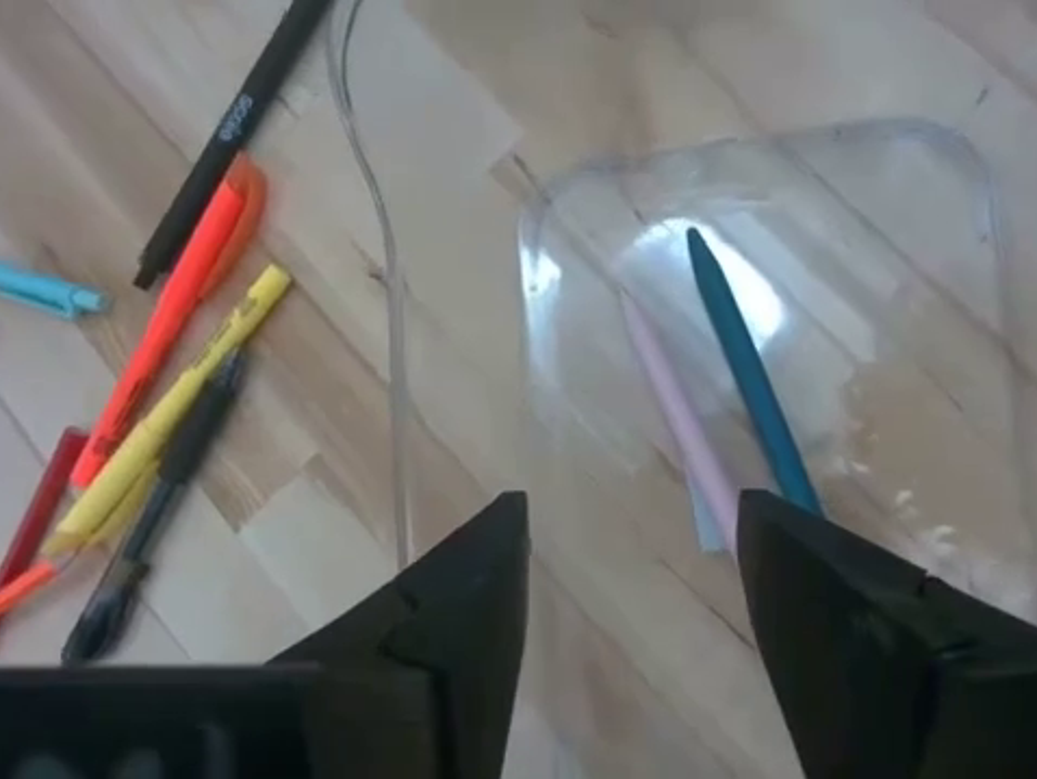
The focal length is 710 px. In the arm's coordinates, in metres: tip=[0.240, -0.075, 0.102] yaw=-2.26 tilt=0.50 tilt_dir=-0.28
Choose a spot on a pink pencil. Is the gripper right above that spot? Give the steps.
Pink pencil: pixel (706, 474)
Spot straight below the gripper: (678, 488)
Offset right in the image: about 0.009 m
Offset up in the image: about 0.005 m
Image right, in the arm's axes = (cos(yaw), sin(yaw)) = (cos(-2.26), sin(-2.26)) = (-0.636, -0.772)
Image up, in the arm's axes = (-sin(yaw), cos(yaw)) = (0.772, -0.636)
Move = offset right * image right + offset up * image up = 0.009 * (-0.636, -0.772) + 0.005 * (0.772, -0.636) = (-0.002, -0.010) m
Target = tip + move = (0.240, -0.075) + (-0.002, -0.010) = (0.238, -0.085) m
Distance to move = sqrt((-0.002)^2 + (-0.010)^2) = 0.010 m
Lined up (within 0.02 m)? 0.010 < 0.02, so yes
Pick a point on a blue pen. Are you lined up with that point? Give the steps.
Blue pen: pixel (50, 294)
Spot straight below the gripper: (678, 488)
Offset right in the image: about -0.240 m
Offset up in the image: about 0.072 m
Image right, in the arm's axes = (cos(yaw), sin(yaw)) = (cos(-2.26), sin(-2.26)) = (-0.636, -0.772)
Image up, in the arm's axes = (-sin(yaw), cos(yaw)) = (0.772, -0.636)
Move = offset right * image right + offset up * image up = -0.240 * (-0.636, -0.772) + 0.072 * (0.772, -0.636) = (0.208, 0.139) m
Target = tip + move = (0.240, -0.075) + (0.208, 0.139) = (0.448, 0.064) m
Distance to move = sqrt(0.208^2 + 0.139^2) = 0.250 m
Lined up (within 0.02 m)? 0.250 >= 0.02, so no
